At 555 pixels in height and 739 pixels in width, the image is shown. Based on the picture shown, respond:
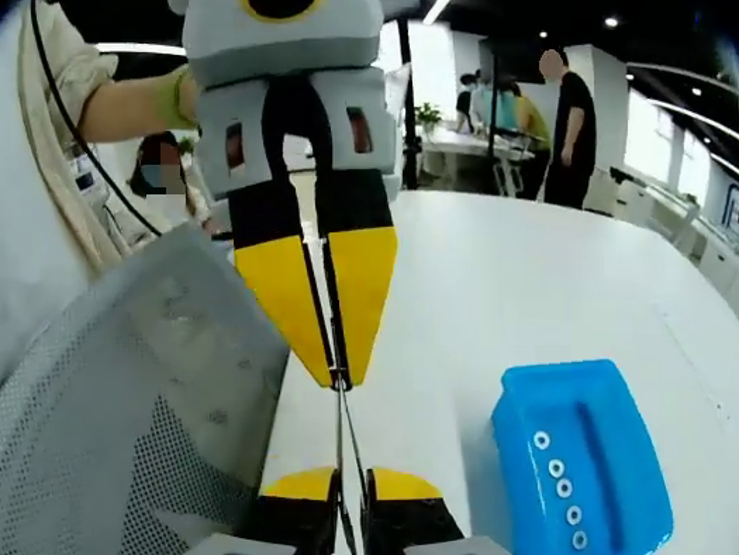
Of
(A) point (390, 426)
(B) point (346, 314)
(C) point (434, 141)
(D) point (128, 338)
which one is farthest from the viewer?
(C) point (434, 141)

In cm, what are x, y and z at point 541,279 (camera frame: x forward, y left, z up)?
(38.8, -25.3, 0.6)

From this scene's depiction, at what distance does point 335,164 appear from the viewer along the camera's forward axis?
0.306 ft

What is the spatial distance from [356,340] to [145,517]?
199 mm

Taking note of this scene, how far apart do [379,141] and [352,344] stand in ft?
0.226

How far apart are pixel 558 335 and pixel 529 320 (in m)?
0.040

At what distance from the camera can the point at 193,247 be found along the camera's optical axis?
0.219 meters

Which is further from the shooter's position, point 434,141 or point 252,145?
point 434,141

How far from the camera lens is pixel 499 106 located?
57.63 inches

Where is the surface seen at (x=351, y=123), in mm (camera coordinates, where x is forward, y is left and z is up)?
(97, 6, 56)

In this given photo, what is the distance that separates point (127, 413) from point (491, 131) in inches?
76.40

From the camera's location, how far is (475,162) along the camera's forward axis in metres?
2.444

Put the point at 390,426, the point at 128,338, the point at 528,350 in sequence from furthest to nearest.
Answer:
the point at 528,350 > the point at 390,426 > the point at 128,338

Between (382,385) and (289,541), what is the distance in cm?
20.1

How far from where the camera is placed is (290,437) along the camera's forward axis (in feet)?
0.648

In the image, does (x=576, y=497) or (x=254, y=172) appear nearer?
(x=254, y=172)

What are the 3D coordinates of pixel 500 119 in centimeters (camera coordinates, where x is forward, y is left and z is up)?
(148.9, -78.5, 98.0)

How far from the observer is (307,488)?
7.1 cm

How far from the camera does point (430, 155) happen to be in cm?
305.9

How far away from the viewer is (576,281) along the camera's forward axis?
0.390 metres

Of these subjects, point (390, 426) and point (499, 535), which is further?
point (390, 426)

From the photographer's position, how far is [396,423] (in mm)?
210

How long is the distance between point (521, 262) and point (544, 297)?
91mm
